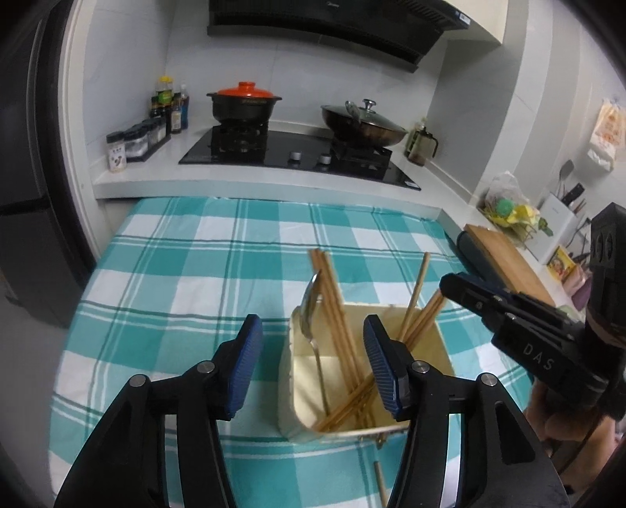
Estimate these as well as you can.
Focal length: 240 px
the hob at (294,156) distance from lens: 636 mm
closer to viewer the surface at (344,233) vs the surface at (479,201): the surface at (344,233)
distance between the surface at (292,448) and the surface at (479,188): 960 mm
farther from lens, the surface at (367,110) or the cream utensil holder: the surface at (367,110)
